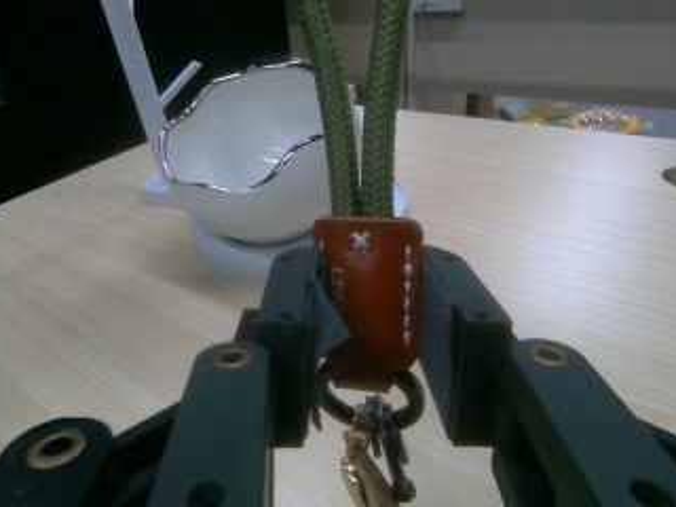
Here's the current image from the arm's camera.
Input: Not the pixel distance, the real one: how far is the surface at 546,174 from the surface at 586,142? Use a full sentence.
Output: distance from the surface at 546,174 to the surface at 586,142 is roughly 0.085 m
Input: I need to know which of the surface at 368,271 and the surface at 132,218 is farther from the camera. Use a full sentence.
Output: In this photo, of the surface at 368,271 and the surface at 132,218, the more distant one is the surface at 132,218.
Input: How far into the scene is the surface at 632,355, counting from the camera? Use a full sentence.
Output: Measured from the camera, the surface at 632,355 is 0.227 m away.
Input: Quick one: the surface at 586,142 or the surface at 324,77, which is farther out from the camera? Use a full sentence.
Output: Between the surface at 324,77 and the surface at 586,142, the one lying at greater depth is the surface at 586,142.
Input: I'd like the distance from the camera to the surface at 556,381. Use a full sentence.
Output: The distance between the lens and the surface at 556,381 is 0.065 m.
